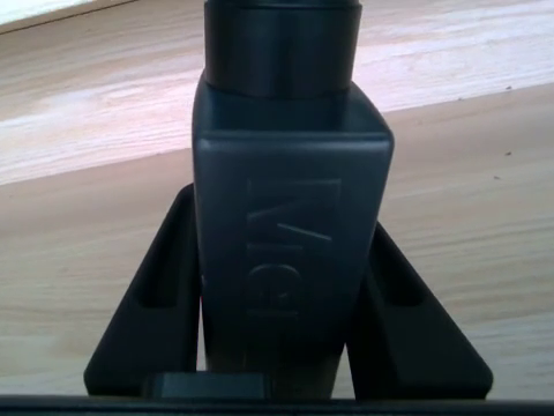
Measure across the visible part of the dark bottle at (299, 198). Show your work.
True span: about 3.3 cm
Edge pixels: (196, 198), (380, 198)
Span in the image = 380 - 196 = 184 px
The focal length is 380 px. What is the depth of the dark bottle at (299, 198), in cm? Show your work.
Depth = focal length * true span / span in the image = 380 * 3.3 / 184 = 6.8 cm
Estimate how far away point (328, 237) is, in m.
0.072
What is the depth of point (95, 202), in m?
0.335
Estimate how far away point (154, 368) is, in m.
0.066
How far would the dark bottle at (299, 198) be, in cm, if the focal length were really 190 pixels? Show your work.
Depth = focal length * true span / span in the image = 190 * 3.3 / 184 = 3.4 cm
